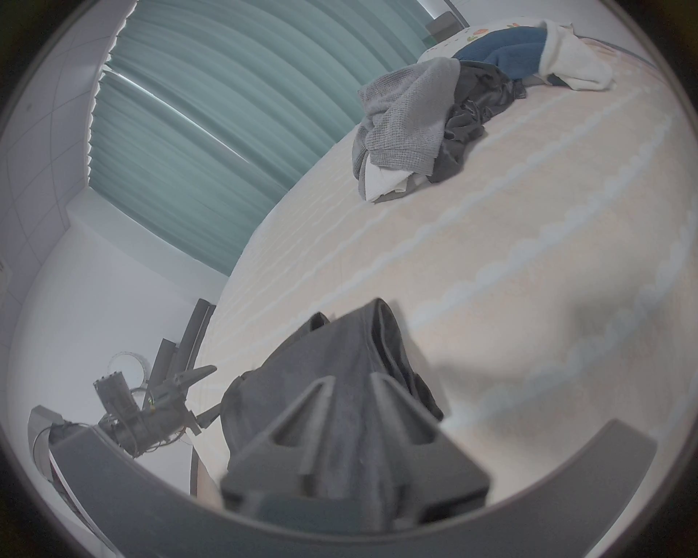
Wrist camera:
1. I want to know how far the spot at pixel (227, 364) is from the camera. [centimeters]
Roughly 42 cm from the viewpoint.
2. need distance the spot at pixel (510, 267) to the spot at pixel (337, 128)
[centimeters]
That's roughly 148 cm.
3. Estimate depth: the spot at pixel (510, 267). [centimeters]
Depth: 11 cm.
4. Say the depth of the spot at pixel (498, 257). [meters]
Around 0.12 m.
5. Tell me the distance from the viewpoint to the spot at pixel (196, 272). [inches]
Close to 80 in.
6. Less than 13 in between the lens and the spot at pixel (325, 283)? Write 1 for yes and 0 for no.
1
